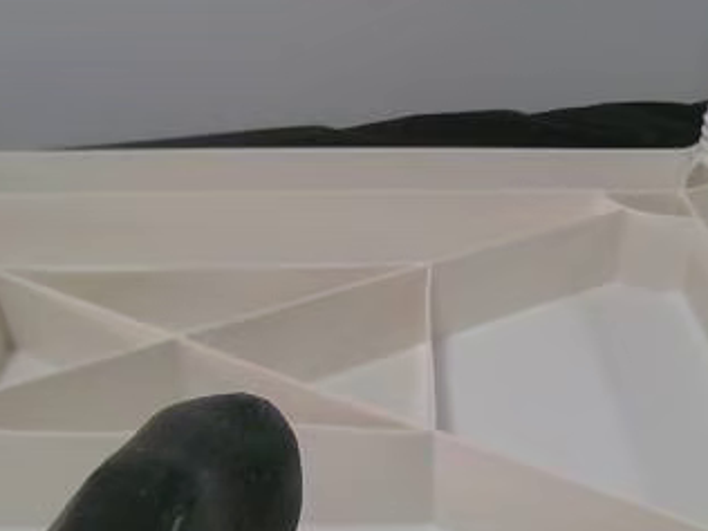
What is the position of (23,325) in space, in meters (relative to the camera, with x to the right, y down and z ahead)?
(-0.117, 0.022, 0.336)

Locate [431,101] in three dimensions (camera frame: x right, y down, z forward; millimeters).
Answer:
(50, -104, 597)

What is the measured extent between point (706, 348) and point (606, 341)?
35 millimetres

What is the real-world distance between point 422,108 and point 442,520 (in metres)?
0.40

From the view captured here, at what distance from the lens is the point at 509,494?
0.23 metres

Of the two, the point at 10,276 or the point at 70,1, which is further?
the point at 70,1

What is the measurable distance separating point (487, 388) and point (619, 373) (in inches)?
1.83

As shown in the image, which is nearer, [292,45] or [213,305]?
[213,305]

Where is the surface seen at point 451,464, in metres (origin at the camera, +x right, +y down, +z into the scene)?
(0.026, 0.053, 0.240)

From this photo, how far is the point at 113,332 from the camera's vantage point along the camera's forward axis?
1.037 ft

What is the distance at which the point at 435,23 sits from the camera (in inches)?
22.82

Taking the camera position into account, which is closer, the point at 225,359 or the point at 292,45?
the point at 225,359

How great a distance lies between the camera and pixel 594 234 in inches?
14.46

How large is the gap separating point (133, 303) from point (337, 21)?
291mm

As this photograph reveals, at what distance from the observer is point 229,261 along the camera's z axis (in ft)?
1.30

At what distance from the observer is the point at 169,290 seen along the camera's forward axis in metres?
0.34

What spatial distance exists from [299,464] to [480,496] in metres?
0.14

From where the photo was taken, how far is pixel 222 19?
56.8 cm

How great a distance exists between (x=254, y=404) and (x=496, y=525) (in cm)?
15.1

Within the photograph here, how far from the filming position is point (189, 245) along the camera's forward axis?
1.312 ft

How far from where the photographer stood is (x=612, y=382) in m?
0.30
